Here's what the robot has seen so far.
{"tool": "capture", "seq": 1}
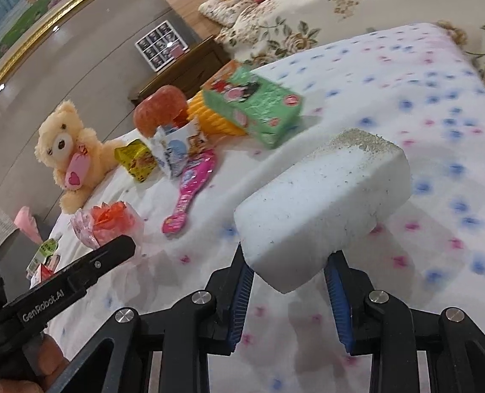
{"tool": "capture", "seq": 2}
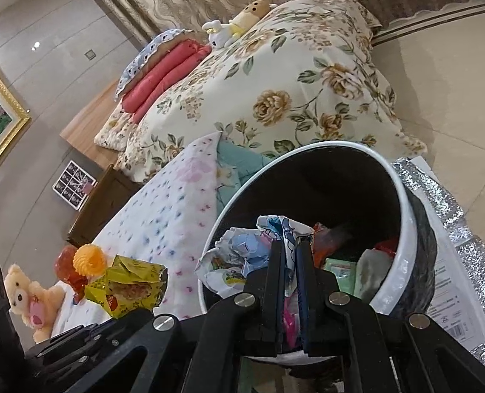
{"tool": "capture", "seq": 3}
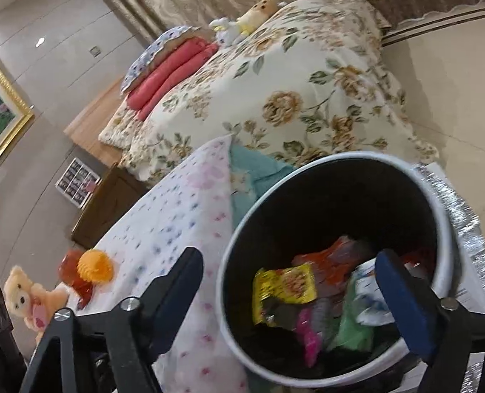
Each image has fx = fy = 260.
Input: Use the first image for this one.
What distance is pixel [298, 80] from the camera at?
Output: 0.290 meters.
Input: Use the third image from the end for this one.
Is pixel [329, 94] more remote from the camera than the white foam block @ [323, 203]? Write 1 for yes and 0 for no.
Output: 1
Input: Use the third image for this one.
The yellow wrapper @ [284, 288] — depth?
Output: 0.233 meters.
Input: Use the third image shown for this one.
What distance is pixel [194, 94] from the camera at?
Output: 1.000 meters.
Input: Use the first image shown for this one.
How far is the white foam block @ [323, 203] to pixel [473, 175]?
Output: 0.100 meters.
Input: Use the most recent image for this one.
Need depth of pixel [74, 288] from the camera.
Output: 0.409 meters.
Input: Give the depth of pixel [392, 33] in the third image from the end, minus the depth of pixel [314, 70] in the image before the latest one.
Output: -0.431 meters.
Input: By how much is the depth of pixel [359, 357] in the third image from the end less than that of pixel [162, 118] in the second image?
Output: 1.061 meters.
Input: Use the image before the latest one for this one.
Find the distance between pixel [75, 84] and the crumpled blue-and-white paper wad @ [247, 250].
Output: 2.242 meters.
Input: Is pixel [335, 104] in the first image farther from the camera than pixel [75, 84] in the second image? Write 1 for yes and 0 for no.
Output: 0
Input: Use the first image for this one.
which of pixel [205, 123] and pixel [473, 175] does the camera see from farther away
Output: Pixel [205, 123].
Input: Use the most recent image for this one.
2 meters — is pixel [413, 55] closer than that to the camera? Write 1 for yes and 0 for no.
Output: 1
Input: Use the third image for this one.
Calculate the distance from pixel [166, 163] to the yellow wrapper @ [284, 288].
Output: 1.206 meters.
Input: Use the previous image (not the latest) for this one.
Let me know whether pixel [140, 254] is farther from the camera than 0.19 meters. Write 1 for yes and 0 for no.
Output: 1
